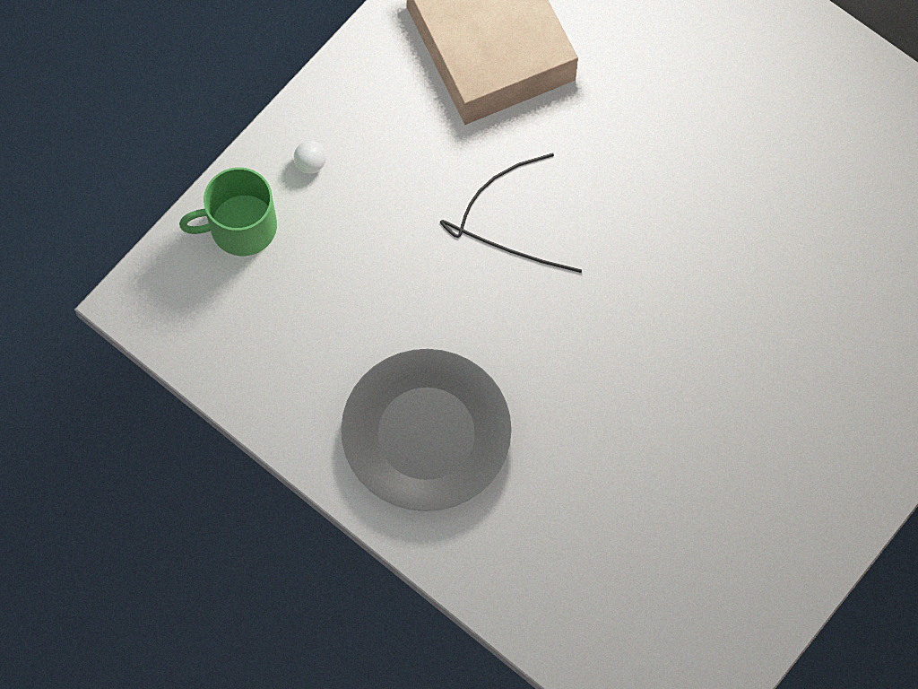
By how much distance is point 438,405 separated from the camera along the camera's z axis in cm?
284.0

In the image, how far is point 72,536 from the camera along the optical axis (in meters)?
3.502

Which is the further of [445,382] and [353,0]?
[353,0]

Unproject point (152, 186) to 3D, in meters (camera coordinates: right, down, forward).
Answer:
(-0.505, -0.261, 3.704)

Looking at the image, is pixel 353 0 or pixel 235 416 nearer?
pixel 235 416

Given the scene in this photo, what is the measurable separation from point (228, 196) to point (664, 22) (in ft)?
2.082

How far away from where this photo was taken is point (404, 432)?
9.277 feet

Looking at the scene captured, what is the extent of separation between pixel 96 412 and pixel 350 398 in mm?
868

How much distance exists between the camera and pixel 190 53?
3.787 metres

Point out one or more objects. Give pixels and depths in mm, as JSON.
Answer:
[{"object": "plate", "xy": [426, 430], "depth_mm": 2829}, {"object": "mug", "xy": [237, 212], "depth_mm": 2929}]

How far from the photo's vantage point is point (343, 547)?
11.476 ft

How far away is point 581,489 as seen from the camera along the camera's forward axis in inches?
110.54

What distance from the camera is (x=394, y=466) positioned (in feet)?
9.228

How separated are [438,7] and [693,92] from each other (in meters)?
0.357

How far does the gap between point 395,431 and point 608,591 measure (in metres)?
0.334

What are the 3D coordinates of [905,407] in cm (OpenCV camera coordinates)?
(56.6, 8.0, 284.6)

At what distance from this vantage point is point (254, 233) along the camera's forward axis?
112.36 inches

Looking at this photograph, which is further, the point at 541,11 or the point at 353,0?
the point at 353,0
